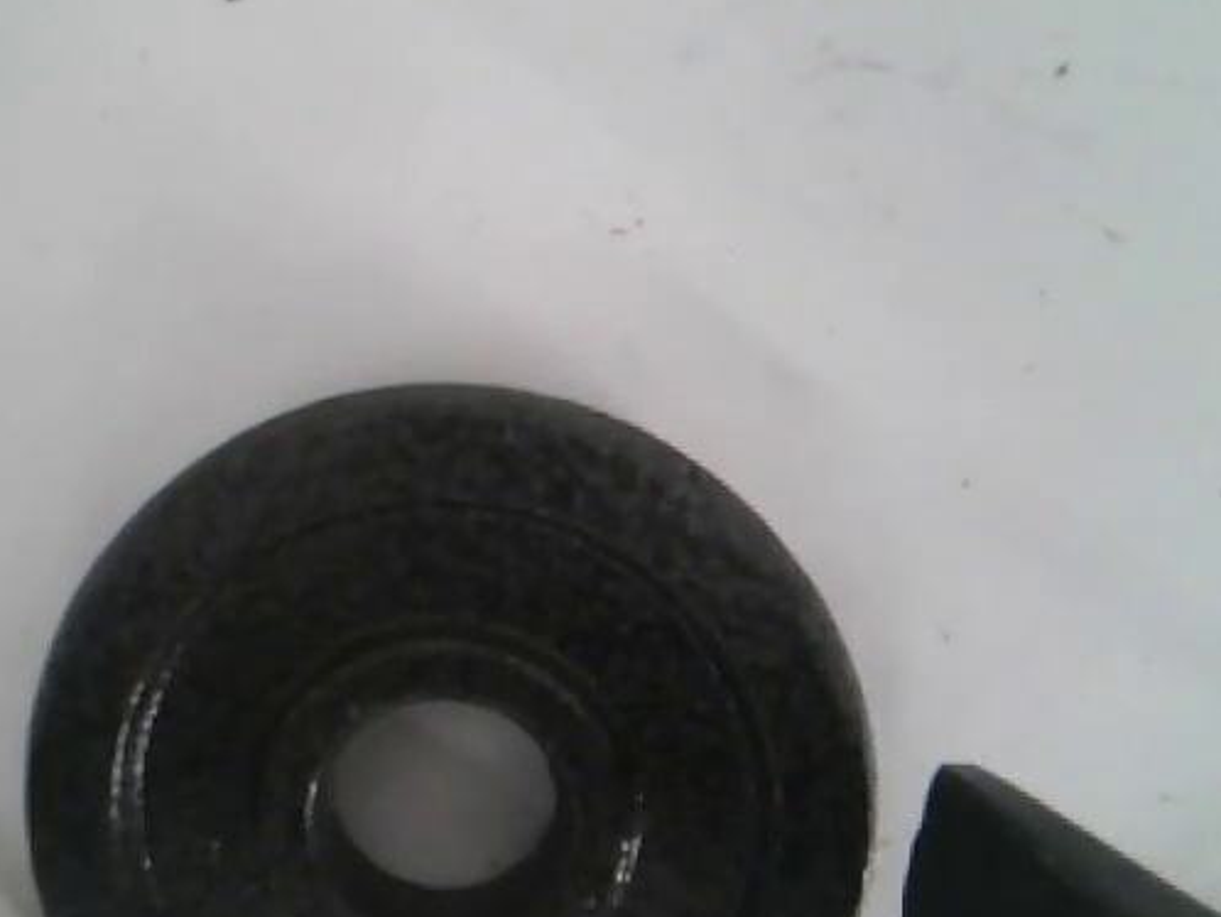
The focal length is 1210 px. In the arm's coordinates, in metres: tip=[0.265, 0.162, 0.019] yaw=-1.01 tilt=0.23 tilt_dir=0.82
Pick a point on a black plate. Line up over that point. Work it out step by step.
Black plate: at (697, 700)
Spot straight below the gripper: (449, 769)
Gap right in the picture ≈ 0.026 m
Gap up in the picture ≈ 0.013 m
Picture right, in the arm's axes = (cos(yaw), sin(yaw)) = (cos(-1.01), sin(-1.01)) = (0.532, -0.847)
Picture up, in the arm's axes = (-sin(yaw), cos(yaw)) = (0.847, 0.532)
Move = gap right × picture right + gap up × picture up = 0.026 × (0.532, -0.847) + 0.013 × (0.847, 0.532) = (0.025, -0.015) m
Goal = tip + move = (0.265, 0.162) + (0.025, -0.015) = (0.290, 0.147) m
Length of the move = √(0.025² + (-0.015)²) = 0.029 m
Lined up before moving (within 0.02 m)? 0.029 ≥ 0.02, so no
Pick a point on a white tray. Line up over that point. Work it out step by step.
White tray: at (405, 187)
Spot straight below the gripper: (449, 769)
Gap right in the picture ≈ -0.007 m
Gap up in the picture ≈ 0.067 m
Picture right, in the arm's axes = (cos(yaw), sin(yaw)) = (cos(-1.01), sin(-1.01)) = (0.532, -0.847)
Picture up, in the arm's axes = (-sin(yaw), cos(yaw)) = (0.847, 0.532)
Move = gap right × picture right + gap up × picture up = -0.007 × (0.532, -0.847) + 0.067 × (0.847, 0.532) = (0.053, 0.042) m
Goal = tip + move = (0.265, 0.162) + (0.053, 0.042) = (0.318, 0.204) m
Length of the move = √(0.053² + 0.042²) = 0.068 m
Lined up before moving (within 0.02 m)? 0.068 ≥ 0.02, so no
